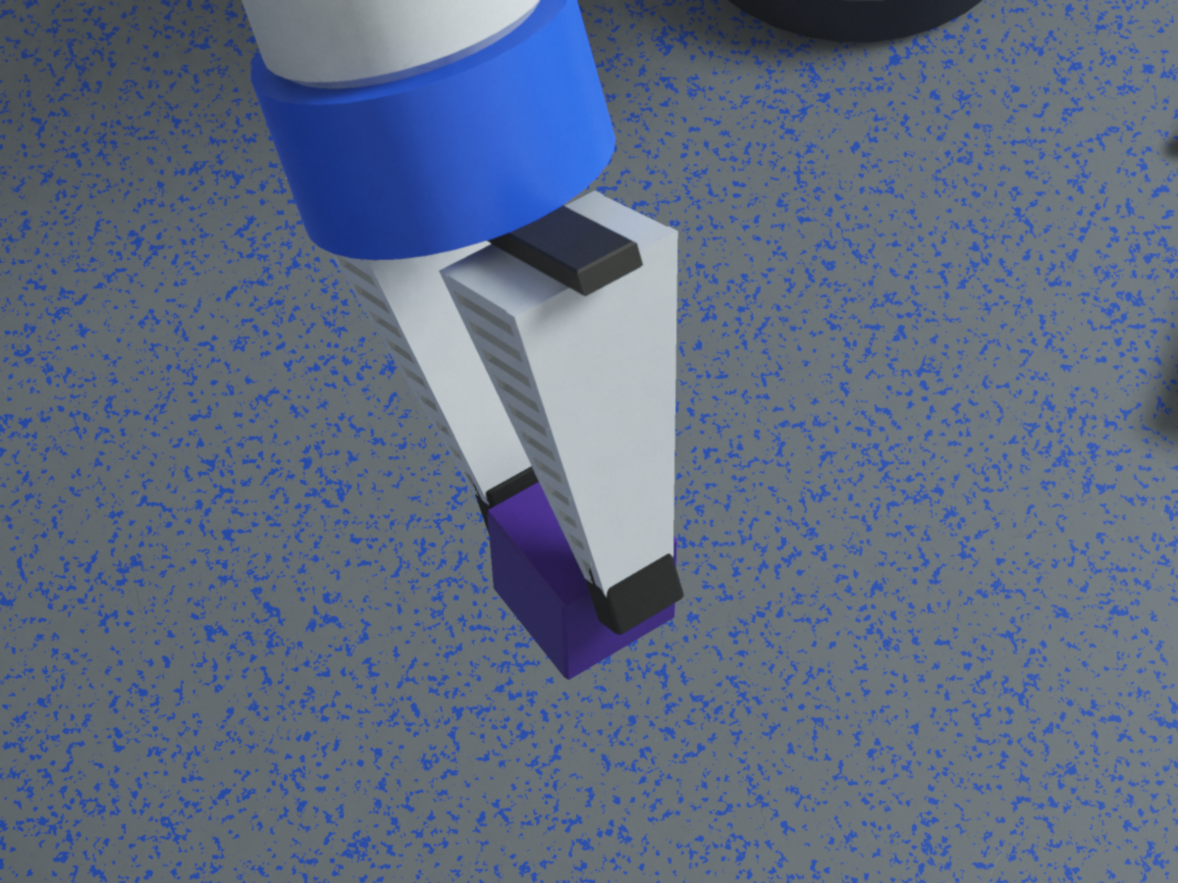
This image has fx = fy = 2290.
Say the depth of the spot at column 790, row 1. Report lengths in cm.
81.7 cm
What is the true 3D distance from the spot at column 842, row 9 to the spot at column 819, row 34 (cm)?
2.0 cm
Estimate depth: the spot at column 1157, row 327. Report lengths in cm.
79.2 cm
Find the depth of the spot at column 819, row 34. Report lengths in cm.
83.1 cm
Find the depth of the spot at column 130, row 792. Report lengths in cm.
73.7 cm
